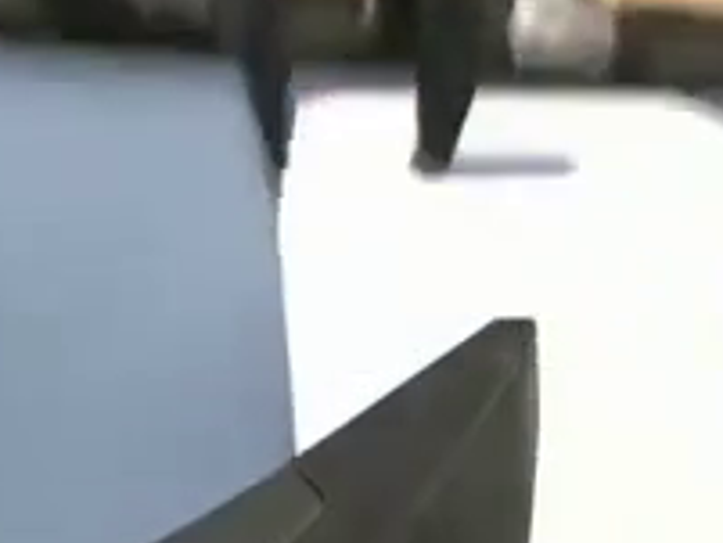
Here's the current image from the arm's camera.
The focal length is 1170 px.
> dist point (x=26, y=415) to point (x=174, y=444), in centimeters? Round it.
About 4 centimeters, straight-line.
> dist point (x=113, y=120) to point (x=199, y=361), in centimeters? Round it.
About 13 centimeters, straight-line.
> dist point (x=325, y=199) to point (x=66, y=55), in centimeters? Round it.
About 21 centimeters, straight-line.
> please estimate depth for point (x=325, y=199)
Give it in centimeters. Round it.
About 34 centimeters from the camera.
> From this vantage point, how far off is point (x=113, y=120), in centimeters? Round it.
Maybe 47 centimeters.
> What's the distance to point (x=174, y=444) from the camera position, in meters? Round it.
About 0.36 meters.
